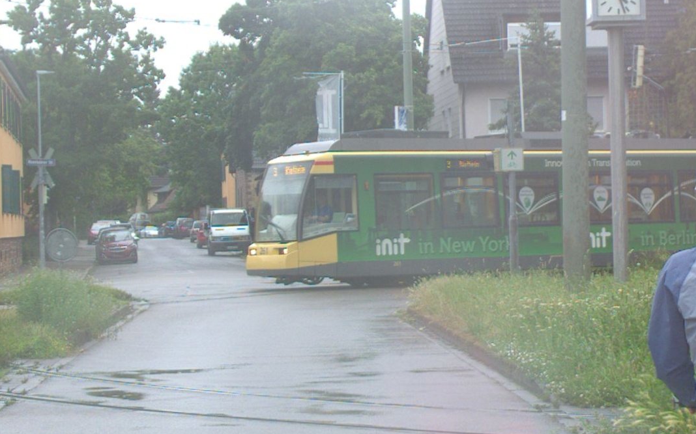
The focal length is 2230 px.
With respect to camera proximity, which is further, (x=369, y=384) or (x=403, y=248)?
(x=403, y=248)

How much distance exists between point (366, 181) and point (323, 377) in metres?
28.3

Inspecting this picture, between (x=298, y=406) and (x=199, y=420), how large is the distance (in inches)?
55.2

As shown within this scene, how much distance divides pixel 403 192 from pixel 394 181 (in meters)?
0.35

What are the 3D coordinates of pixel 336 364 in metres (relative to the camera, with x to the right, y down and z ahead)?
(-0.11, 1.51, 22.87)

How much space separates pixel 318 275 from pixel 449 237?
10.5ft

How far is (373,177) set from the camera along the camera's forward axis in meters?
49.0

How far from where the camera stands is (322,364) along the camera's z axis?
903 inches

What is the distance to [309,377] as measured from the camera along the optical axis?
68.4 feet

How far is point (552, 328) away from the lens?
22078 millimetres

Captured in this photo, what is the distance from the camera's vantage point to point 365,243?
48.8 metres

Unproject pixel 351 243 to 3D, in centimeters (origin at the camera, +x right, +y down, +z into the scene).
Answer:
(8, 58, 4866)

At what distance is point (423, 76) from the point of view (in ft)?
229

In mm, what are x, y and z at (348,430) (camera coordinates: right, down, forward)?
(8, 1454, 15292)

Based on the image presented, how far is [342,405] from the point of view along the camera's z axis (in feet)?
58.1

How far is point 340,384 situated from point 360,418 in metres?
3.23

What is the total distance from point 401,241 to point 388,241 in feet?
1.03

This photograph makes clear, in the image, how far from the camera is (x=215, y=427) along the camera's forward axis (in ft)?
52.1

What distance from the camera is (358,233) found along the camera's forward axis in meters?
48.7
